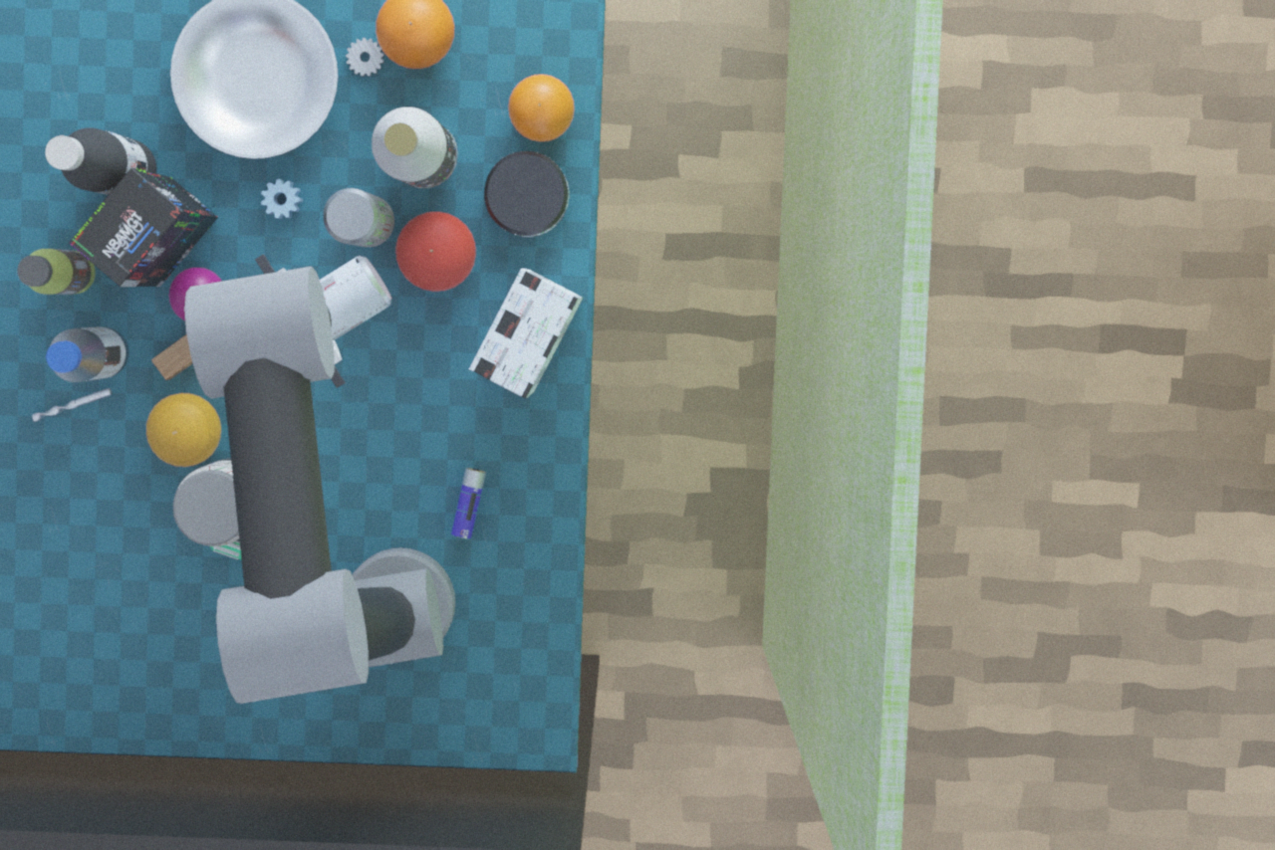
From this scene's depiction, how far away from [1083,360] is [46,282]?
1.564 meters

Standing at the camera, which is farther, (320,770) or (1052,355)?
(1052,355)

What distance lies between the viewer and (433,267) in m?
1.966

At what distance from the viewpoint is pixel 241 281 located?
4.927 ft

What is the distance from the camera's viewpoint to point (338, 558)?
6.750 ft

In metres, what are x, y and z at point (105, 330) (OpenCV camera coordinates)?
(-0.536, -0.095, 2.000)

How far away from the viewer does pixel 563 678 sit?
2066 millimetres

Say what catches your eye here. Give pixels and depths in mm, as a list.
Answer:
- bottle (98, 158): 1857 mm

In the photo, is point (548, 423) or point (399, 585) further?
point (548, 423)

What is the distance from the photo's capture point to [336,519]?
205.5 centimetres

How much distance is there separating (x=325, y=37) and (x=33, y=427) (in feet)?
1.648

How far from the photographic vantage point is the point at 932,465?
9.521 feet

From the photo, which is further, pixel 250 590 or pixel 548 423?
pixel 548 423

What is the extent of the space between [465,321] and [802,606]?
1.779 ft

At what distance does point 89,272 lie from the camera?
2.015m

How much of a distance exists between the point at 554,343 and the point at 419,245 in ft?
0.607

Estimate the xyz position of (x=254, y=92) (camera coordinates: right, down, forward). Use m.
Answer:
(-0.389, -0.339, 2.021)

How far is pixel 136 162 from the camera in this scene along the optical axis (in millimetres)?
1950
